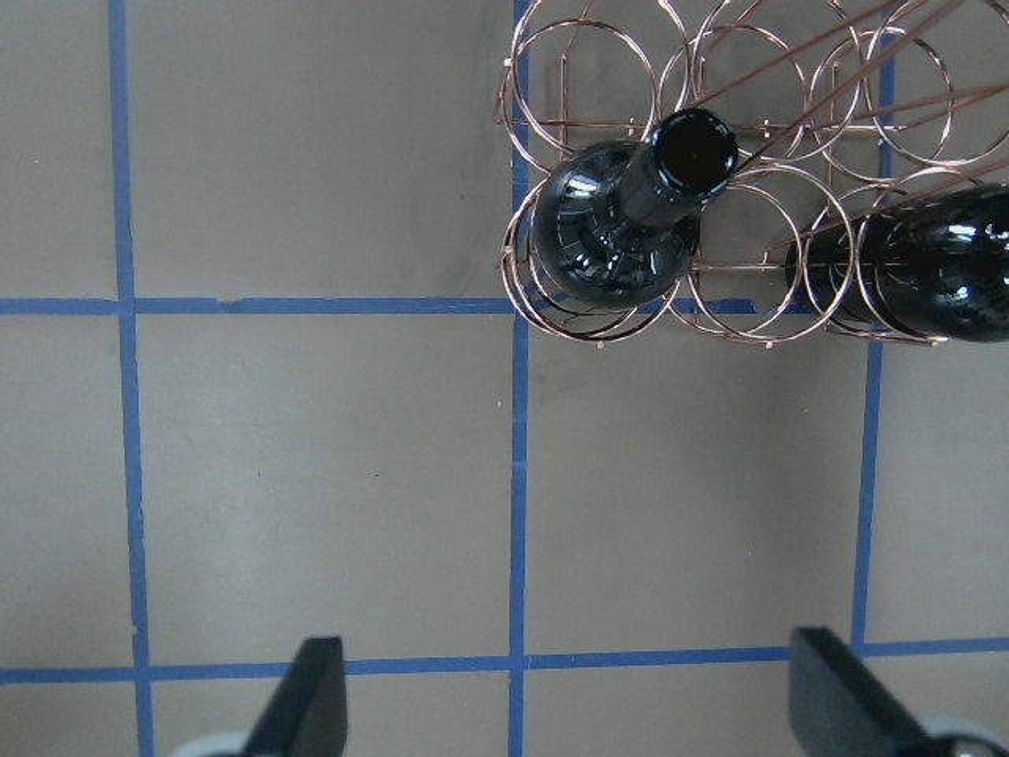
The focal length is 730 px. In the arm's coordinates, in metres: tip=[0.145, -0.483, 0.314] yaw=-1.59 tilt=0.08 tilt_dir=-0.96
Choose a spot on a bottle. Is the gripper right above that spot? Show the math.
Bottle: at (618, 208)
Where the gripper would land: (498, 445)
Gap right in the picture ≈ 0.037 m
Gap up in the picture ≈ 0.115 m
Picture right, in the arm's axes = (cos(yaw), sin(yaw)) = (cos(-1.59), sin(-1.59)) = (-0.019, -1.000)
Picture up, in the arm's axes = (-sin(yaw), cos(yaw)) = (1.000, -0.019)
Move = gap right × picture right + gap up × picture up = 0.037 × (-0.019, -1.000) + 0.115 × (1.000, -0.019) = (0.114, -0.039) m
Goal = tip + move = (0.145, -0.483) + (0.114, -0.039) = (0.259, -0.522) m
Distance to move = √(0.114² + (-0.039)²) = 0.120 m
Lined up (within 0.02 m)? 0.120 ≥ 0.02, so no
